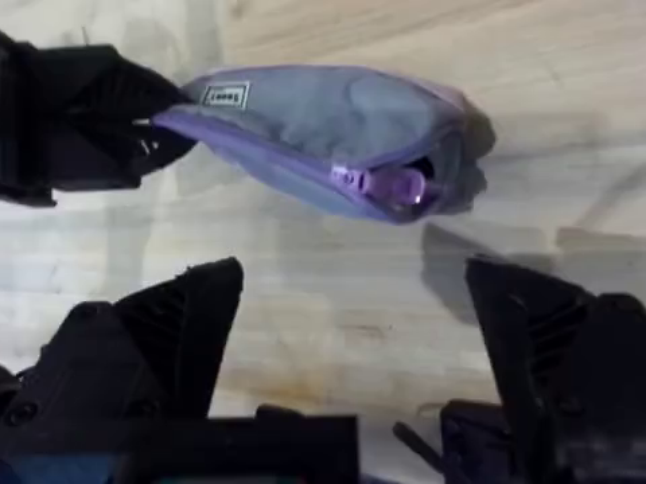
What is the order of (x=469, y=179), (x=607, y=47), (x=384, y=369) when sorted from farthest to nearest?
1. (x=384, y=369)
2. (x=469, y=179)
3. (x=607, y=47)

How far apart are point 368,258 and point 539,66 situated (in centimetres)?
16.7

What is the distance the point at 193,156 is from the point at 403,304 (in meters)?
0.23

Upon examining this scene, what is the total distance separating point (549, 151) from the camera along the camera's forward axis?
0.918 feet

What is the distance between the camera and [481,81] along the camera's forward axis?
297 mm

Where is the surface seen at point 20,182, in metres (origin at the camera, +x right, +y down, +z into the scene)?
(-0.185, -0.037, 0.313)

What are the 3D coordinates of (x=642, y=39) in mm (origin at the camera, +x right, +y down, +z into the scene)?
(168, -107, 248)

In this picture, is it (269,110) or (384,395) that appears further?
(384,395)

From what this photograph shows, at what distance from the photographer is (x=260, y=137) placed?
29.6 cm

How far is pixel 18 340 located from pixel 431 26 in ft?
2.07

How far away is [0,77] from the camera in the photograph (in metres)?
0.31

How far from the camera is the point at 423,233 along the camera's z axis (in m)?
0.33

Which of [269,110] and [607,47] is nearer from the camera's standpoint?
[607,47]

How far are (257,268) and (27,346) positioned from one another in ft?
1.33

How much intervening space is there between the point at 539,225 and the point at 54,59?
12.56 inches

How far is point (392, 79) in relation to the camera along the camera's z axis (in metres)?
0.29

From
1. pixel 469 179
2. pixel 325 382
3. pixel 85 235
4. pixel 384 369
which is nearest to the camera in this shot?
pixel 469 179

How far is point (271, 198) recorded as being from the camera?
15.71 inches

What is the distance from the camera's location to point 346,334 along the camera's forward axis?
374 mm

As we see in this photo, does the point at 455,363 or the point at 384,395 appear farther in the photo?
the point at 384,395

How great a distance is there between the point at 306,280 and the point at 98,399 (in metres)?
0.28

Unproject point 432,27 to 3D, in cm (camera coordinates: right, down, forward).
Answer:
(7.0, -13.7, 30.9)

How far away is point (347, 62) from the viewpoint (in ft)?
1.13
